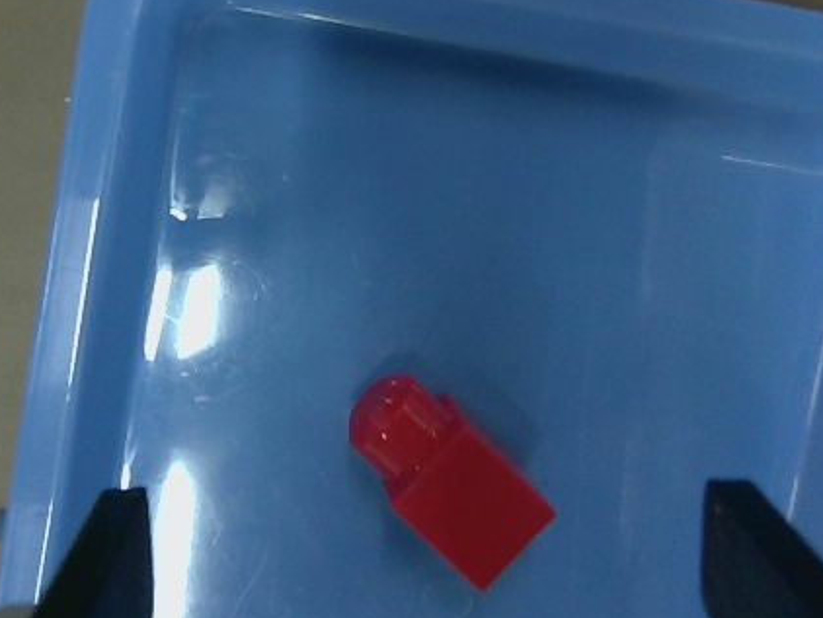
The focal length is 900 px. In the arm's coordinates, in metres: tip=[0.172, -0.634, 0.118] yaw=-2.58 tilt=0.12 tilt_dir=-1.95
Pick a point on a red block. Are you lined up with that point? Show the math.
Red block: pixel (451, 486)
Spot straight below the gripper: (356, 352)
Error right in the image ≈ 0.024 m
Error up in the image ≈ -0.032 m
Image right, in the arm's axes = (cos(yaw), sin(yaw)) = (cos(-2.58), sin(-2.58)) = (-0.846, -0.533)
Image up, in the arm's axes = (-sin(yaw), cos(yaw)) = (0.533, -0.846)
Move = error right * image right + error up * image up = 0.024 * (-0.846, -0.533) + (-0.032) * (0.533, -0.846) = (-0.037, 0.014) m
Target = tip + move = (0.172, -0.634) + (-0.037, 0.014) = (0.135, -0.620) m
Length of the move = sqrt((-0.037)^2 + 0.014^2) = 0.040 m
Lined up (within 0.02 m)? 0.040 >= 0.02, so no
